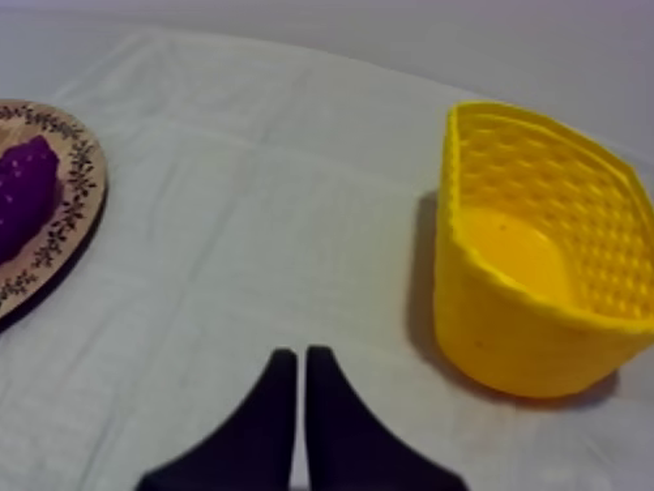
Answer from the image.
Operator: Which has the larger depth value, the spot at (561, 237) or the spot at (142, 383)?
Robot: spot at (561, 237)
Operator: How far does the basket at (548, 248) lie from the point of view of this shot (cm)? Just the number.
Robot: 44
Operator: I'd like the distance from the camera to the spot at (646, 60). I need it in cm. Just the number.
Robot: 53
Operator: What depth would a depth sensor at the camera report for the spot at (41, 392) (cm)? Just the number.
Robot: 25
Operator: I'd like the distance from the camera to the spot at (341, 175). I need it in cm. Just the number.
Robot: 45
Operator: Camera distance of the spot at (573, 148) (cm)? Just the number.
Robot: 39
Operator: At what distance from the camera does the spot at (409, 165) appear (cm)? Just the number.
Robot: 48
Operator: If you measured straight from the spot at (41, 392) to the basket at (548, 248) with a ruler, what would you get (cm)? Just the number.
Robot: 42
